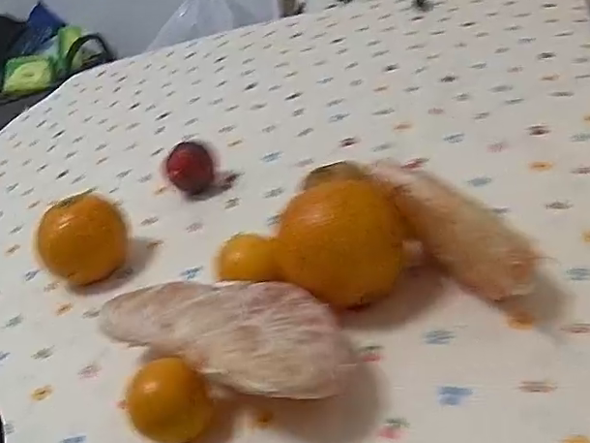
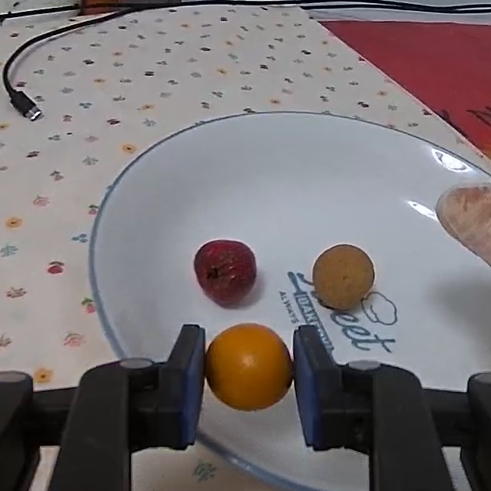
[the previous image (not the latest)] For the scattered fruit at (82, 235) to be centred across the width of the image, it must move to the right.
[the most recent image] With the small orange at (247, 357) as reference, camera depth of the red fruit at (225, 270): farther.
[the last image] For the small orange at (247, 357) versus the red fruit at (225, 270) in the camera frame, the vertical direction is down.
